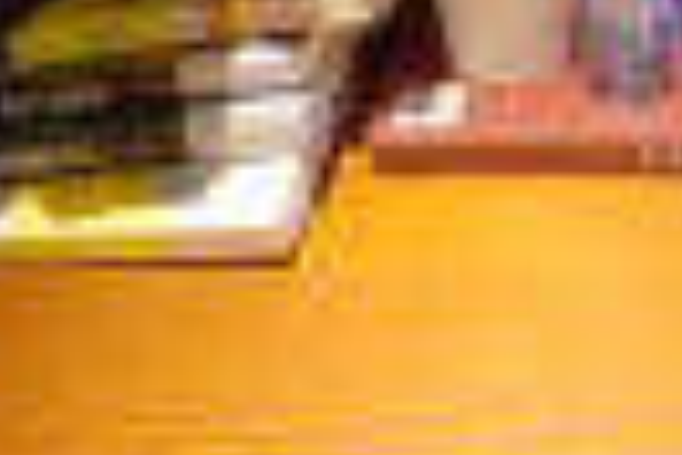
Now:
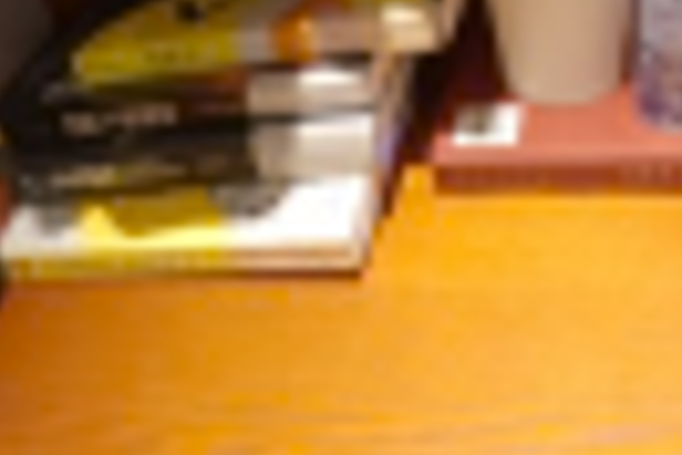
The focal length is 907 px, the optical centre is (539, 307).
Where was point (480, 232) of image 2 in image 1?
[417, 216]
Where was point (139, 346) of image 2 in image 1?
[65, 335]
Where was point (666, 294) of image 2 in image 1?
[610, 282]
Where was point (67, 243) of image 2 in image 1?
out of view
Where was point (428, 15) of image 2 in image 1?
out of view
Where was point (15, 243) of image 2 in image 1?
out of view
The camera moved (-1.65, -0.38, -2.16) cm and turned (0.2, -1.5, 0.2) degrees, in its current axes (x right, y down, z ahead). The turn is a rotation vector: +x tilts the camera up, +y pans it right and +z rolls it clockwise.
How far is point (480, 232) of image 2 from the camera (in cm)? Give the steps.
Same point in image 1: (417, 216)
Lens distortion: small
Without the rotation = (417, 216) rotated by (-0.2, 1.5, -0.2) degrees = (441, 220)
Disparity in x = 441 - 480 = -39 px
Pixels from centre = 441 - 539 = -98 px
Depth = (focal length * move right - pixels from centre * move ahead) / disparity = (907 * (-1.65) - (-98) * (-2.16)) / (-39) = (-1496.55 - 211.68) / (-39) = -1708.23 / (-39) = 43.8 cm
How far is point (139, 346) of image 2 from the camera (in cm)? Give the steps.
Same point in image 1: (65, 335)
Lens distortion: too large to triangulate
Depth: about 40.1 cm
